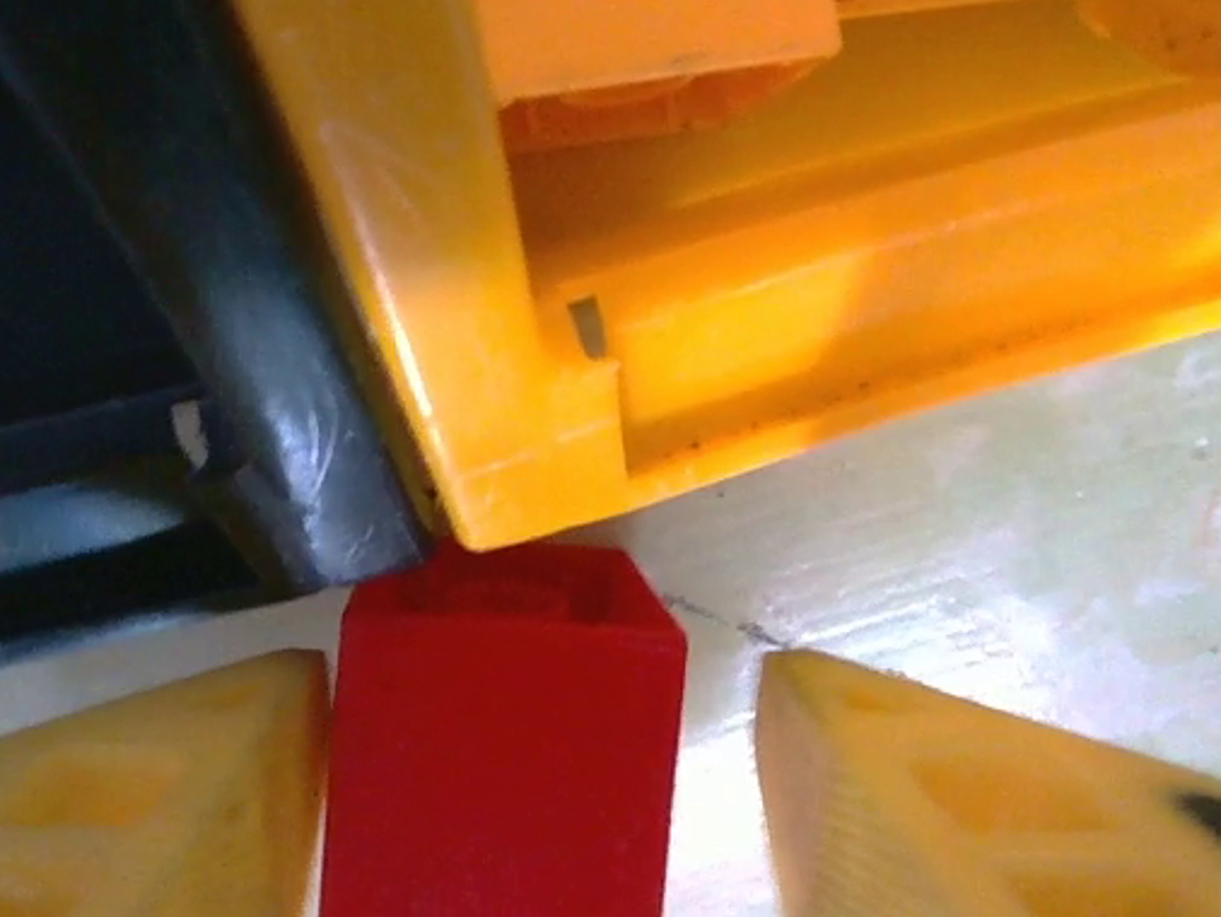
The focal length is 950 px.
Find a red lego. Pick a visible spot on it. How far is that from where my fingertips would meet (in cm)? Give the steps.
Where the fingertips would meet: at (541, 638), depth ≈ 9.5 cm
Red lego: at (507, 705), depth ≈ 8.6 cm
Ahead = object depth - fingertip depth = 8.6 - 9.5 = -0.9 cm
Right of the fingertips ≈ -0.3 cm
Down from the fingertips ≈ 0.3 cm
Total distance = sqrt(ahead^2 + right^2 + down^2) = sqrt((-0.9)^2 + (-0.3)^2 + 0.3^2) = 1.0 cm
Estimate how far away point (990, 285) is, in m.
0.08
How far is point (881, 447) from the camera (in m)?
0.12
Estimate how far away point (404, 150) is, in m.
0.05
